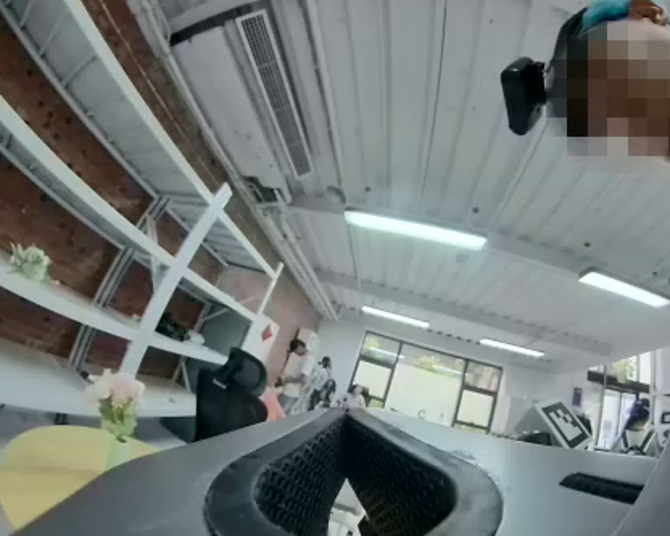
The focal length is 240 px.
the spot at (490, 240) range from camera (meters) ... 1.98
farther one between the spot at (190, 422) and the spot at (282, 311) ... spot at (282, 311)
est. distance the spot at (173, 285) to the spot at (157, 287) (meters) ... 0.09
